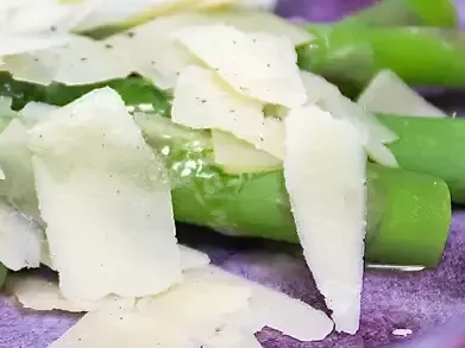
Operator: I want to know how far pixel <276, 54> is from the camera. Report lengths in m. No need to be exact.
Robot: 0.22 m.
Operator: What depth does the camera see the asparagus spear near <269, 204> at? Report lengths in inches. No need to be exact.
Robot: 8 in.
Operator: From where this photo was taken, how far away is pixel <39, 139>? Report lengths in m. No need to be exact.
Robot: 0.21 m.
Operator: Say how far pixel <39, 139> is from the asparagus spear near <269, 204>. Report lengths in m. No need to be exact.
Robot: 0.04 m.
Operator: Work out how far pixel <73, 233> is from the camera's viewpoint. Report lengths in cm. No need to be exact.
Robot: 20 cm.
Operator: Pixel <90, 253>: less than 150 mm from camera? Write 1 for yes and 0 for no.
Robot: 0
